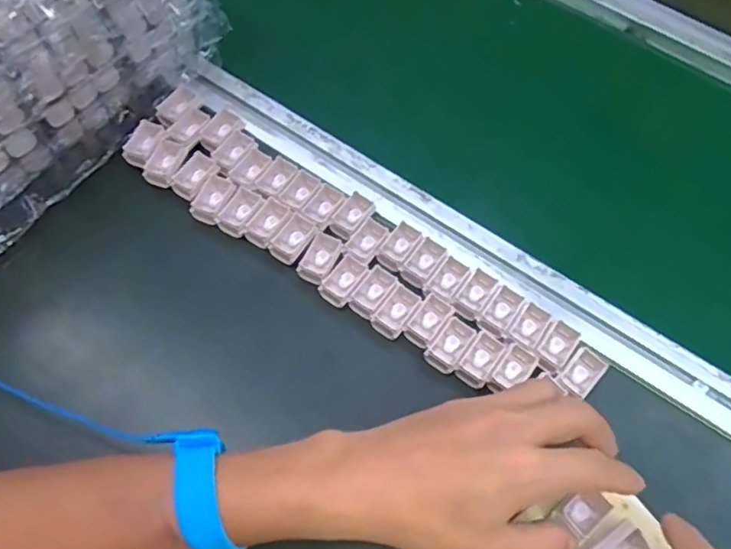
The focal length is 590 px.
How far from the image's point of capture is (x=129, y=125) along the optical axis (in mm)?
463

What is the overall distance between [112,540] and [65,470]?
4.8 cm

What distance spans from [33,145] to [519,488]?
38.6 centimetres

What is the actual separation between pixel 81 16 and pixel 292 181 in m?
0.18

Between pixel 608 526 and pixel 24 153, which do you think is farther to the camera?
pixel 24 153

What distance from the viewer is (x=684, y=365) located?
41.1 cm

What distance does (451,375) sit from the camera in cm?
39.2

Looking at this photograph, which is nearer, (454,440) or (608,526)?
(454,440)

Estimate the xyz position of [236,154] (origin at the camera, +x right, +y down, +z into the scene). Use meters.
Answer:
(-0.100, -0.093, 0.456)

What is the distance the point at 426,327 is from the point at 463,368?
0.04 metres

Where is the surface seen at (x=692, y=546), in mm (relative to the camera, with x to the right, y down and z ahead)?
(161, 134, 290)

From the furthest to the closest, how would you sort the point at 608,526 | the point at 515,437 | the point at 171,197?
1. the point at 171,197
2. the point at 608,526
3. the point at 515,437

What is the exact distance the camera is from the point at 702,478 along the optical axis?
38.1cm

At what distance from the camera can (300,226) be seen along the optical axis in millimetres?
432

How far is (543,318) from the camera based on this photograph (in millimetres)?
414

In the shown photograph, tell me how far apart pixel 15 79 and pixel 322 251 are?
0.23 meters

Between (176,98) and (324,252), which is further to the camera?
(176,98)

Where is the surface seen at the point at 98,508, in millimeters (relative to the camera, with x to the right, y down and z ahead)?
(-126, 110, 276)

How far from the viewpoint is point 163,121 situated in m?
0.46

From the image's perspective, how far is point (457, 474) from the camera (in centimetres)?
27.4

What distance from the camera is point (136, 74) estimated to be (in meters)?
0.45

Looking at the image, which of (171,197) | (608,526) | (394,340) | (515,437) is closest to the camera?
(515,437)
